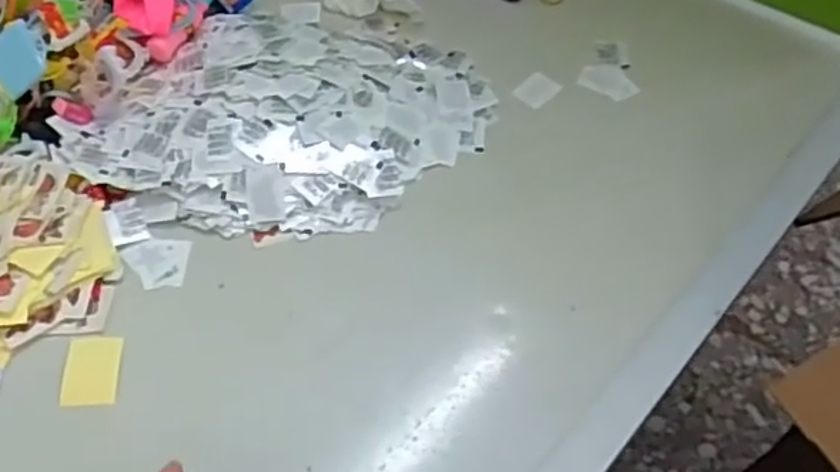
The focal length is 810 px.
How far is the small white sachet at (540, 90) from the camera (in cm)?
59.0
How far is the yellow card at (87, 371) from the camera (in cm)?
45.2
